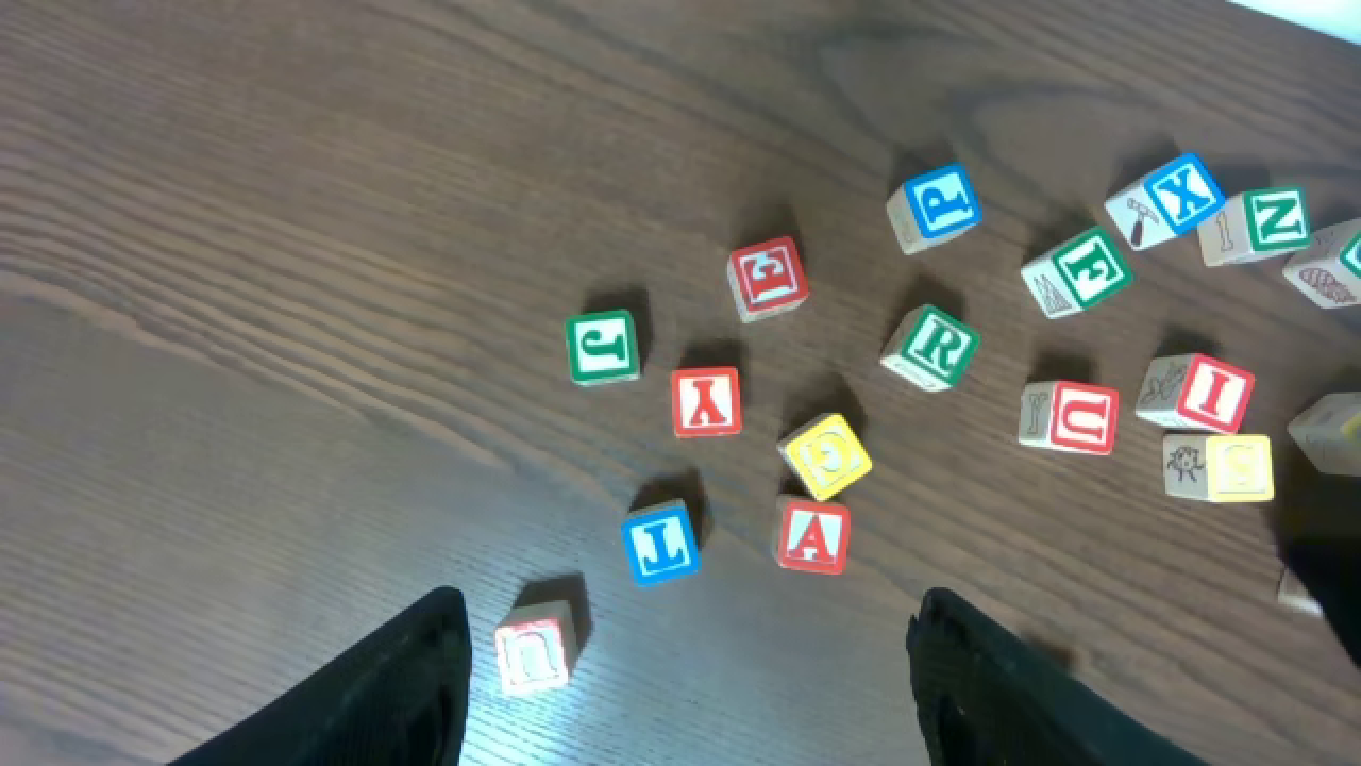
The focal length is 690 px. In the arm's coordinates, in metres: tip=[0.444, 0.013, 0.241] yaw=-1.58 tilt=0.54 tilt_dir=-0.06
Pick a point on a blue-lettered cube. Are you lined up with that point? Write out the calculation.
Blue-lettered cube: pixel (660, 530)
Going straight down, the gripper lands at: (667, 491)
Offset right in the image ≈ -0.003 m
Offset up in the image ≈ -0.015 m
Image right, in the arm's axes = (cos(yaw), sin(yaw)) = (cos(-1.58), sin(-1.58)) = (-0.009, -1.000)
Image up, in the arm's axes = (-sin(yaw), cos(yaw)) = (1.000, -0.009)
Move = offset right × image right + offset up × image up = -0.003 × (-0.009, -1.000) + (-0.015) × (1.000, -0.009) = (-0.015, 0.003) m
New position = tip + move = (0.444, 0.013) + (-0.015, 0.003) = (0.429, 0.016) m
Length of the move = √((-0.015)² + 0.003²) = 0.015 m
Lined up (within 0.02 m)? 0.015 < 0.02, so yes
